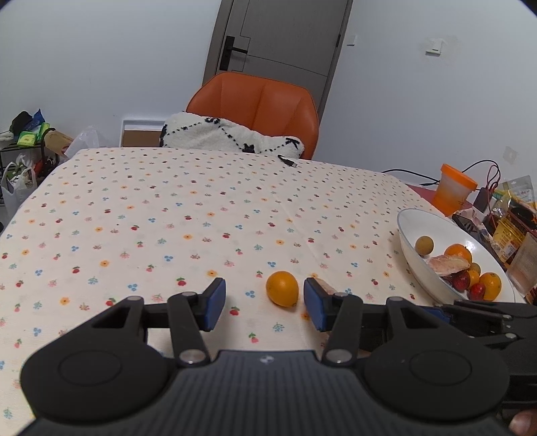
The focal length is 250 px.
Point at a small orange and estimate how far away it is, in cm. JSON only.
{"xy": [282, 288], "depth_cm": 17.3}
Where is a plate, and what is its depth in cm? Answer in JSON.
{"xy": [412, 228], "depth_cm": 30.0}
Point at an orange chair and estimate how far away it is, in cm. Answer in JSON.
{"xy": [258, 107], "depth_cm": 86.7}
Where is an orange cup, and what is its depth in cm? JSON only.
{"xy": [453, 193], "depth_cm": 44.4}
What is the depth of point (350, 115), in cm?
142.9
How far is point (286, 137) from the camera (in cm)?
81.0
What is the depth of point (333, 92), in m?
1.579
